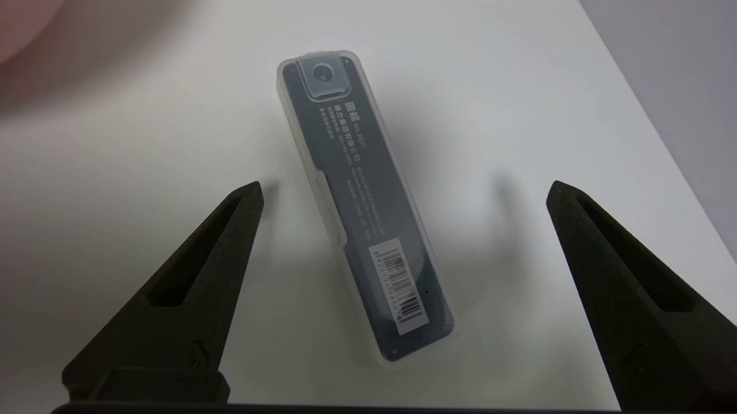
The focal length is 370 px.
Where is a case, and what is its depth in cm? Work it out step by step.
Pixel: (380, 243)
Endpoints: (307, 54), (419, 348)
Size in pixels = √((419 - 307)² + (348 - 54)²) = 315 px
True size ≈ 13.0 cm
Distance = focal length × true size / size in pixels = 370 × 13.0 / 315 = 15.3 cm
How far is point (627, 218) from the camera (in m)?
0.223
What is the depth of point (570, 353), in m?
0.189
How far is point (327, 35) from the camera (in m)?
0.185
